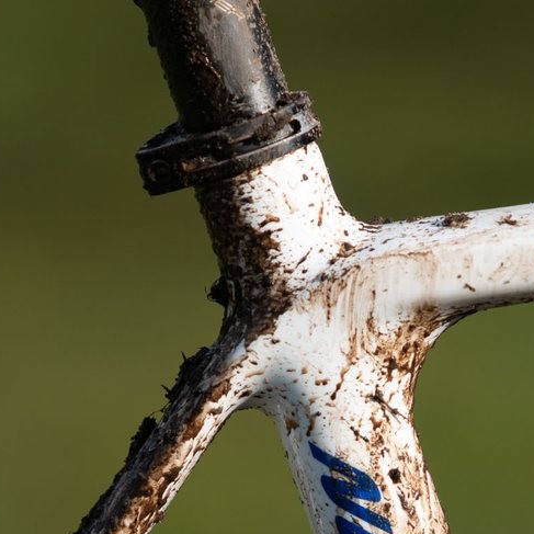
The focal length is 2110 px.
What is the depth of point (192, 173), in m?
0.498
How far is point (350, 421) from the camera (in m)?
0.500
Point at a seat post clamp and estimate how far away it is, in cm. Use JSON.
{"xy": [226, 146], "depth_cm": 49.5}
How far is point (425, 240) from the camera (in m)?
0.499
